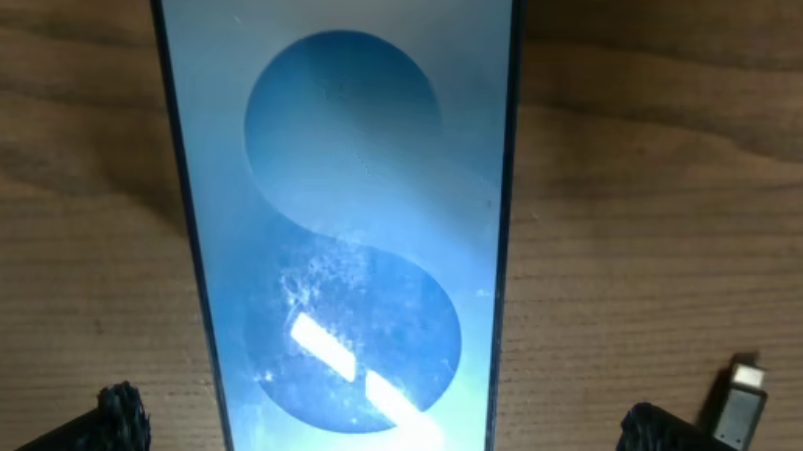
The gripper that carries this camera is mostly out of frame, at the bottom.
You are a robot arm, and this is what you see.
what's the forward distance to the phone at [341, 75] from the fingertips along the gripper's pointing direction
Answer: 3.9 cm or so.
